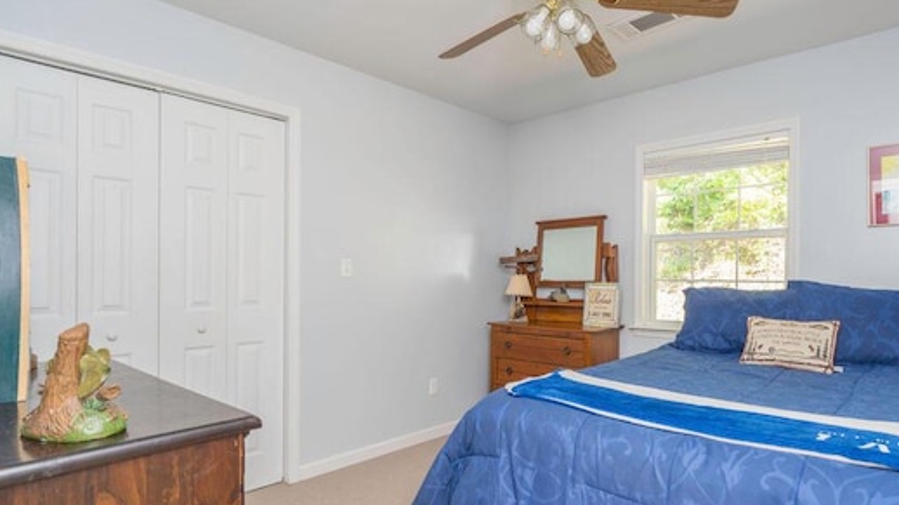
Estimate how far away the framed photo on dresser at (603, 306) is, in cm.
367.2
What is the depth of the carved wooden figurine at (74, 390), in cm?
89.5
